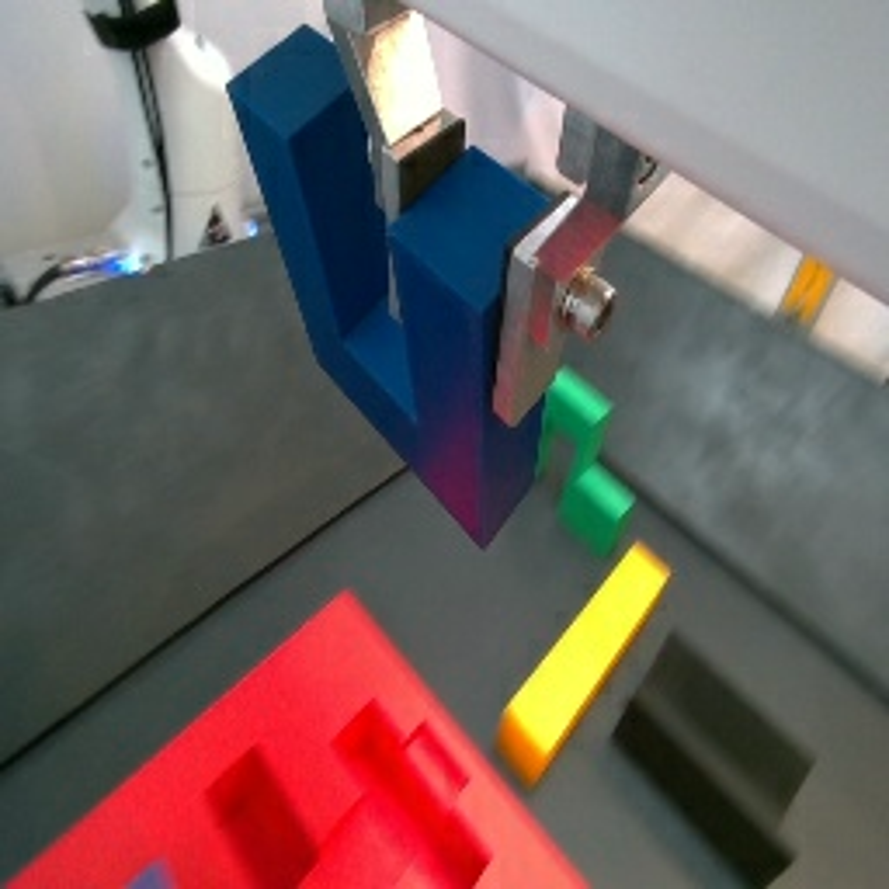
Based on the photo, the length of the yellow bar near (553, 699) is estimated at 20.3 centimetres.
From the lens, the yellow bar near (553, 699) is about 40.1 centimetres away.
